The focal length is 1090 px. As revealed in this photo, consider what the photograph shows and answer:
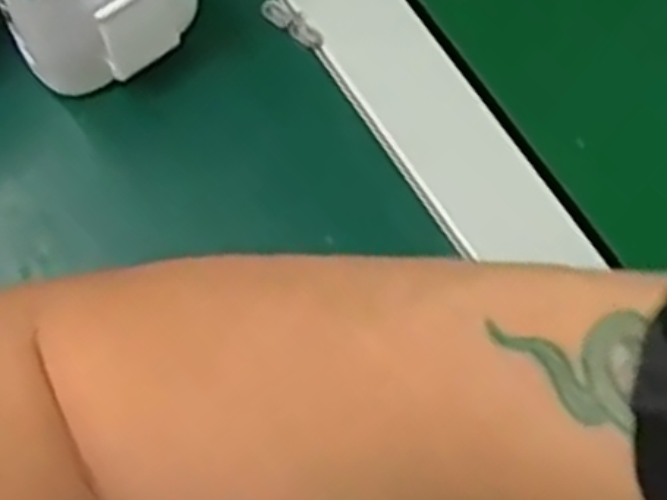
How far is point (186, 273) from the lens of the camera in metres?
0.284

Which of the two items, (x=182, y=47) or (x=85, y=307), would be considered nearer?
(x=85, y=307)

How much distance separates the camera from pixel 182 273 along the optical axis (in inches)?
11.21

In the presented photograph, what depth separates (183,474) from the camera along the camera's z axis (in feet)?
0.897

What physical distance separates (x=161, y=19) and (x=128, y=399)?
0.149 meters

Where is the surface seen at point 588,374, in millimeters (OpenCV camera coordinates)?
(48, 23, 206)

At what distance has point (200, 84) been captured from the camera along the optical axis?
408 mm

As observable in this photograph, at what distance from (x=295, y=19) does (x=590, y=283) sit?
0.702ft

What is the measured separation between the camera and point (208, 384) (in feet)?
0.877

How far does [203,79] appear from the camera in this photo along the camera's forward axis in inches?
16.04

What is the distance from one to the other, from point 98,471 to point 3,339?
0.041 m

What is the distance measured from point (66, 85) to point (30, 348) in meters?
0.139

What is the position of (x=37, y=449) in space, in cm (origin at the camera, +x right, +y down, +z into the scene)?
(-7.3, 4.9, 27.2)

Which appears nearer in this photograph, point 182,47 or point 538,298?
point 538,298

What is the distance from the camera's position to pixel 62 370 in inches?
10.90

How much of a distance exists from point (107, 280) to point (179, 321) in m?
0.027

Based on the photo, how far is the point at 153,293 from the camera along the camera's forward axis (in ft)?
0.929

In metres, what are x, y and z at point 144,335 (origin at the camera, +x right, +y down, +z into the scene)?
(-0.049, 0.022, 0.280)

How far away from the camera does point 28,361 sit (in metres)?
0.277

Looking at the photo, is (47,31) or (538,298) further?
(47,31)

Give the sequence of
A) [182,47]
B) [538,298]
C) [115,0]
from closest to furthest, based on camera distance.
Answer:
[538,298] < [115,0] < [182,47]

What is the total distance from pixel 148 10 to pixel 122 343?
0.429 feet

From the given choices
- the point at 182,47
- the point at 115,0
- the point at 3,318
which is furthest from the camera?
the point at 182,47
